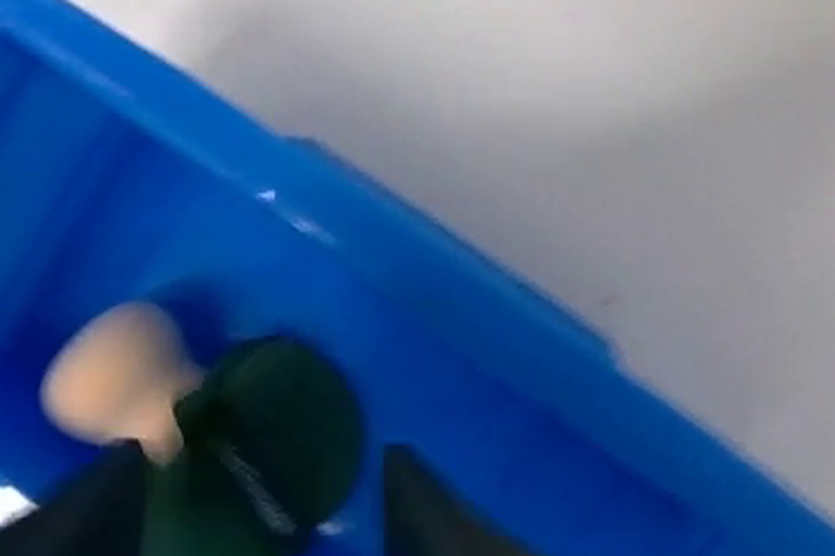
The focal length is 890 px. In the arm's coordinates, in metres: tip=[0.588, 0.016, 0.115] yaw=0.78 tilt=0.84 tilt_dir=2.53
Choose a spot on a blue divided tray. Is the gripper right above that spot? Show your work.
Blue divided tray: at (51, 178)
Where the gripper would land: (327, 413)
Gap right in the image ≈ -0.064 m
Gap up in the image ≈ 0.056 m
Image right, in the arm's axes = (cos(yaw), sin(yaw)) = (cos(0.78), sin(0.78)) = (0.711, 0.703)
Image up, in the arm's axes = (-sin(yaw), cos(yaw)) = (-0.703, 0.711)
Move = gap right · image right + gap up · image up = -0.064 · (0.711, 0.703) + 0.056 · (-0.703, 0.711) = (-0.085, -0.005) m
Target = tip + move = (0.588, 0.016) + (-0.085, -0.005) = (0.503, 0.011) m
Length of the move = √((-0.085)² + (-0.005)²) = 0.085 m
Lined up (within 0.02 m)? 0.085 ≥ 0.02, so no
